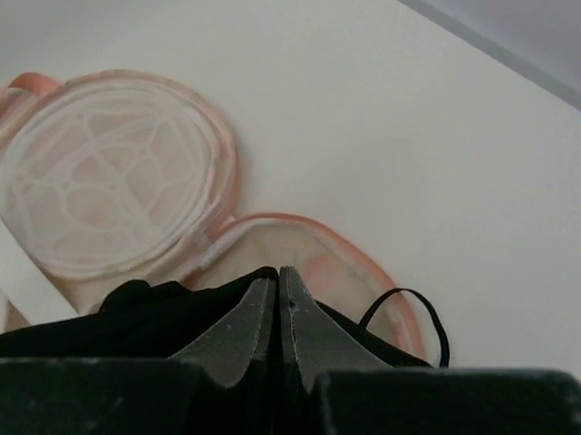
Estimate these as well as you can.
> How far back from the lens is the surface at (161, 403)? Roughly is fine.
approx. 3 cm
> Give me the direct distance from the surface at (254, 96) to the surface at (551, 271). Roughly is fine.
approx. 24 cm
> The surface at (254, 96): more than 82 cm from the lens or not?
no
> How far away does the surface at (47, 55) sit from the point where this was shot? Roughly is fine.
approx. 38 cm
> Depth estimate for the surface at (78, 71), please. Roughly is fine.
approx. 37 cm
